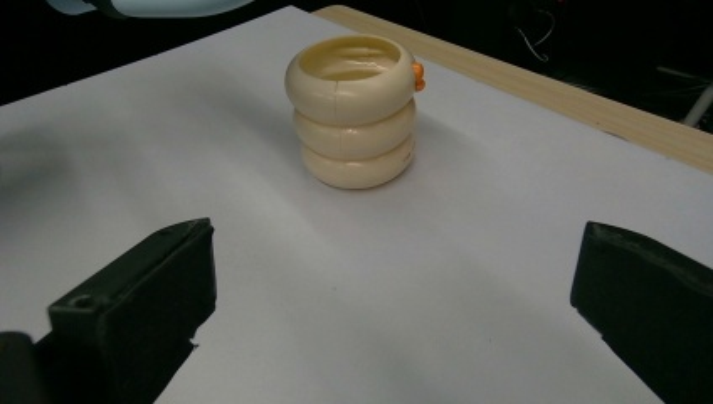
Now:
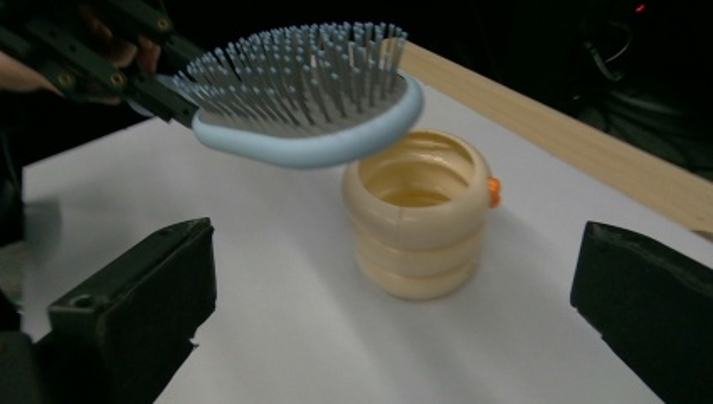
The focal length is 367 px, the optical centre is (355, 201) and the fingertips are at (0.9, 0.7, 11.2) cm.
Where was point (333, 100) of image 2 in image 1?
out of view
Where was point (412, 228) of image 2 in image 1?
[347, 101]
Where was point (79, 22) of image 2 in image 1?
out of view
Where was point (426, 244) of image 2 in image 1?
[361, 118]
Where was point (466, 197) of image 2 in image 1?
[394, 72]
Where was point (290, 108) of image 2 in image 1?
out of view
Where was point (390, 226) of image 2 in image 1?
[329, 102]
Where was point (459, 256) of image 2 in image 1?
[393, 137]
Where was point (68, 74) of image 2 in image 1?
out of view
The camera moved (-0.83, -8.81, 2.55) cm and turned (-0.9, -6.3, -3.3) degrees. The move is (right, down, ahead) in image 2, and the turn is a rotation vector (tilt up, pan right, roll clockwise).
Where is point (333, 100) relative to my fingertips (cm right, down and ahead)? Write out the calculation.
Same point in image 1: out of view, so can't triangulate
Depth by eye ≈ 14.3 cm
Right of the camera = (x - centre x) × depth / focal length = (333 - 355) × 14.3 / 367 = -0.9 cm
Down from the camera = (y - centre y) × depth / focal length = (100 - 201) × 14.3 / 367 = -3.9 cm
From the fingertips = (right, down, depth) - fingertips = (-0.9, -3.9, 14.3) - (0.9, 0.7, 11.2) = (-1.8, -4.6, 3.1) cm
Between the fingers? no
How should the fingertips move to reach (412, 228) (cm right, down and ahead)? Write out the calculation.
Same point in image 1: (347, 101)
Lens distortion: small
Corrected for the turn = (347, 101) rotated by (0.9, 6.3, 3.3) degrees = (393, 95)
Parallax in y = 95 - 228 = -133 px
Pixels from centre = 95 - 201 = -106 px
Depth = (focal length × move down - pixels from centre × move ahead) / parallax = (367 × (-8.81) - (-106) × 2.55) / (-133) = (-3233.27 - (-270.3)) / (-133) = -2962.97 / (-133) = 22.3 cm
Right of the camera = (x - centre x) × depth / focal length = (412 - 355) × 22.3 / 367 = 3.5 cm
Down from the camera = (y - centre y) × depth / focal length = (228 - 201) × 22.3 / 367 = 1.6 cm
From the fingertips = (right, down, depth) - fingertips = (3.5, 1.6, 22.3) - (0.9, 0.7, 11.2) = (2.6, 0.9, 11.1) cm
Between the fingers? no
